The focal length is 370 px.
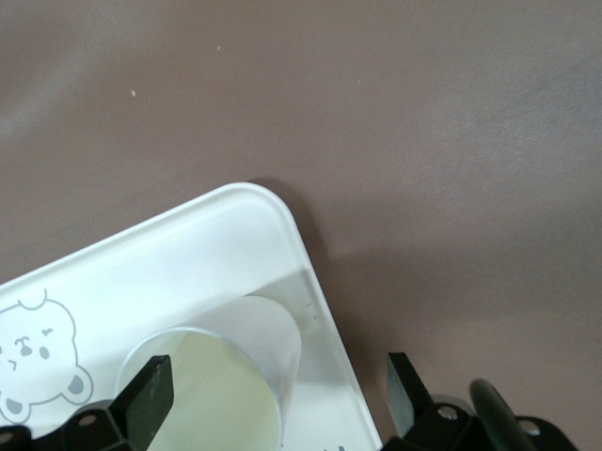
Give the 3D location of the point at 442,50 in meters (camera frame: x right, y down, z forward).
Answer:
(0.075, -0.095, 0.194)

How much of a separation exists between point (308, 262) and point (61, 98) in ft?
0.666

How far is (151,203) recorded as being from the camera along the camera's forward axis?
24.0 centimetres

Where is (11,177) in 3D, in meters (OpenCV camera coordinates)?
(-0.212, -0.036, 0.262)

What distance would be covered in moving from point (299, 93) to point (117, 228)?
0.501 feet

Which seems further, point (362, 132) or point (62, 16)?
point (62, 16)

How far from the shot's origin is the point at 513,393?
0.669ft

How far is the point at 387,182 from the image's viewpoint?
20.7 cm

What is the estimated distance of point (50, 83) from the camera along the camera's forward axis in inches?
9.72

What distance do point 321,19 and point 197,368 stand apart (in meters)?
0.204

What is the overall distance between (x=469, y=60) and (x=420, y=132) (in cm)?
4.4

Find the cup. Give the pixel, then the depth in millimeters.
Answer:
(212, 395), 187 millimeters

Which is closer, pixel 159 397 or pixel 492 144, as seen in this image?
pixel 159 397

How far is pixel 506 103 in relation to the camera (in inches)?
7.50

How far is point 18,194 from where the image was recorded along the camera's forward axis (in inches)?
10.32

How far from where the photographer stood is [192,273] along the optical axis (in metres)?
0.236

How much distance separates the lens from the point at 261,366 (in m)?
0.149
